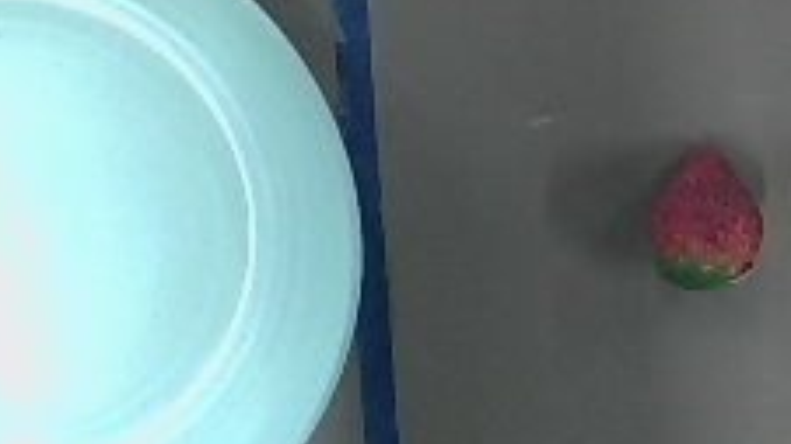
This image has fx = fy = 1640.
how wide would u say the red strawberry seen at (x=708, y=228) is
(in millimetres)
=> 29
